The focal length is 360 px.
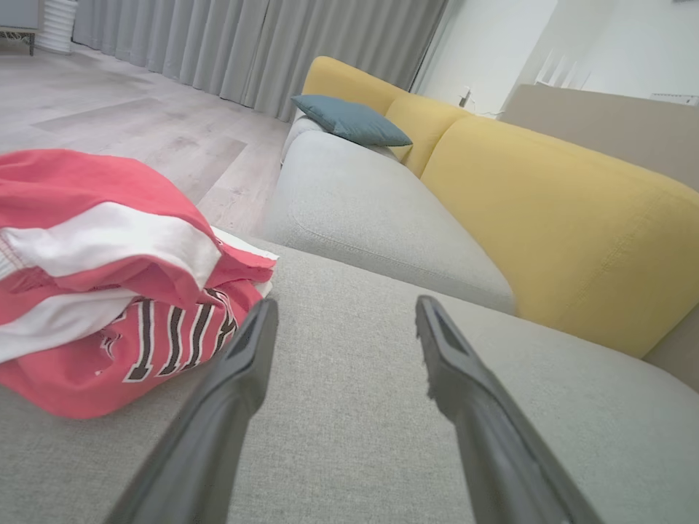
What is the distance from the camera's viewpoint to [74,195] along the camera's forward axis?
0.535 ft

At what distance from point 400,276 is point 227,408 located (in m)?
0.64

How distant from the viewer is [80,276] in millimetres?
156

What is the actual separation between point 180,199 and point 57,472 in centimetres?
16.4

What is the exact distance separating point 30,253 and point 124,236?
4.3 centimetres

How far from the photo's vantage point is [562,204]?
821 millimetres

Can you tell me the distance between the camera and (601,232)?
0.71 metres

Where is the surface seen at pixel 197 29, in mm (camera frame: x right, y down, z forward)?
(-1346, -2066, 3156)

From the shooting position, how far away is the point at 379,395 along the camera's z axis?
293 mm

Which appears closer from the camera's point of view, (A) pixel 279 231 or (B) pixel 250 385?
(B) pixel 250 385

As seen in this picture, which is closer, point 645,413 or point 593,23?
point 645,413

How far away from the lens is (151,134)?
179.3 centimetres

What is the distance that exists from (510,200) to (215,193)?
1108 mm

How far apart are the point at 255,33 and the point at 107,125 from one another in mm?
2144

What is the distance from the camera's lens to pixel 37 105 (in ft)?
5.05

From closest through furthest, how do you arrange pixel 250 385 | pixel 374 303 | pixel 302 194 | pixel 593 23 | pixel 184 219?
pixel 250 385 → pixel 184 219 → pixel 374 303 → pixel 302 194 → pixel 593 23

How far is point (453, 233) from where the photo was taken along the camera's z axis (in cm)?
92.2

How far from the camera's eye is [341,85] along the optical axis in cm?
271.4

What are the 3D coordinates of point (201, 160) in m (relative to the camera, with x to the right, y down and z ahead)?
(-0.728, -0.499, 1.749)

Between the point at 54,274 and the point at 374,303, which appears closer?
the point at 54,274

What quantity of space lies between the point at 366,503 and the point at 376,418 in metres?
0.07

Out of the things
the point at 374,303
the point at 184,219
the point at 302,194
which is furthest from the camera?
the point at 302,194

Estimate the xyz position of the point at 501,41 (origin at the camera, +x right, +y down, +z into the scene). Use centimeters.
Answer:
(86.2, -125.4, 204.9)
